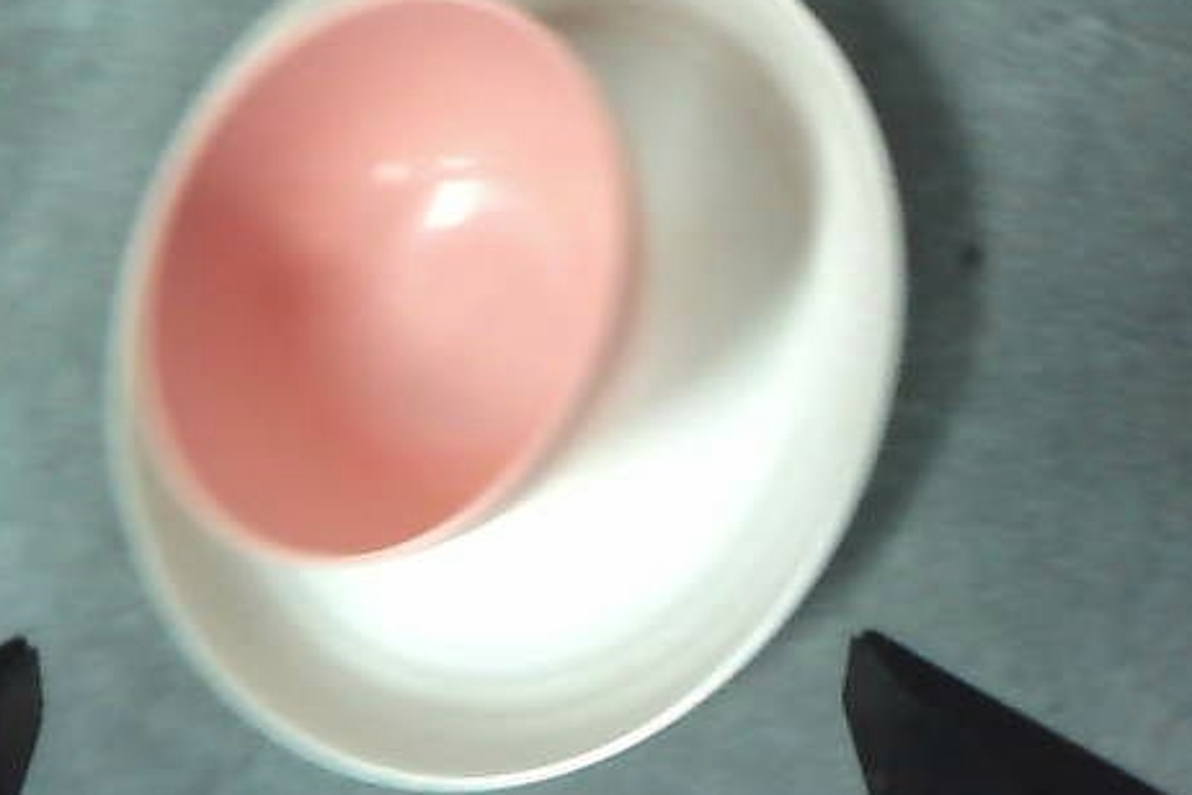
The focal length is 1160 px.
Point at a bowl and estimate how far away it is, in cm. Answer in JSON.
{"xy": [385, 272], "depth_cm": 29.6}
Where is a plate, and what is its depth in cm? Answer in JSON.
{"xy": [772, 372], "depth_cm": 24.7}
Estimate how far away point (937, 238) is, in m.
0.24
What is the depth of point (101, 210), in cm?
36.6
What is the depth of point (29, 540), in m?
0.36
